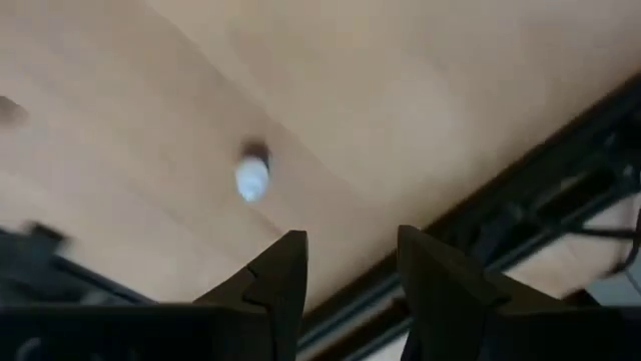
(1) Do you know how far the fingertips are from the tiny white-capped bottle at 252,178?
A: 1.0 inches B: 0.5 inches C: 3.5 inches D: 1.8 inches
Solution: C: 3.5 inches
